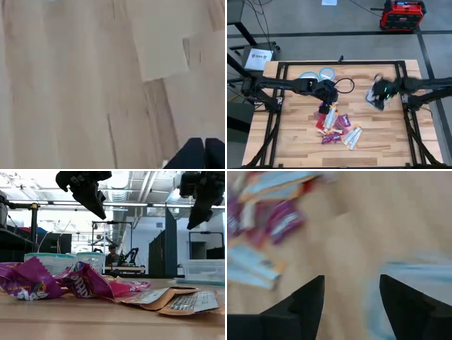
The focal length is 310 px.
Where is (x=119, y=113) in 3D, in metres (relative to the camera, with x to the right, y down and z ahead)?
(0.007, 0.026, 0.287)

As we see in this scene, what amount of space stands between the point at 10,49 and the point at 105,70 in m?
0.105

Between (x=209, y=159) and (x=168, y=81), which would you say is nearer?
(x=209, y=159)

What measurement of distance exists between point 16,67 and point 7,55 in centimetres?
1.7

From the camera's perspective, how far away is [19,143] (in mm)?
314

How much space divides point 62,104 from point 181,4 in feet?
0.482

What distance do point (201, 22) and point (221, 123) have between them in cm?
9.5

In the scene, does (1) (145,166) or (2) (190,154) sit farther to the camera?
(1) (145,166)

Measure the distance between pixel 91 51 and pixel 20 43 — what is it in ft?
0.251

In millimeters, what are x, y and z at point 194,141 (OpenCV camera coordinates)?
(27, 19, 100)

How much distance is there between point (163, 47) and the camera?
11.31 inches

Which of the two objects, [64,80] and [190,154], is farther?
[64,80]

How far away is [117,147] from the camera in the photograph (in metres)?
0.280

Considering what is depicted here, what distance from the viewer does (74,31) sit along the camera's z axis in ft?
1.060

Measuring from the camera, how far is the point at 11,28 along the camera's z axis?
0.348 metres

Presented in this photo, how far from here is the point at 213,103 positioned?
25.8cm

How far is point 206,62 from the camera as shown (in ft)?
0.886

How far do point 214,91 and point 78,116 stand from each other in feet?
0.415

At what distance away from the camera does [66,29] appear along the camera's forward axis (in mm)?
326

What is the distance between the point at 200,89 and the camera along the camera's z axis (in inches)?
10.46

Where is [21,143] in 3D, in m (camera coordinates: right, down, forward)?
(-0.083, 0.056, 0.314)
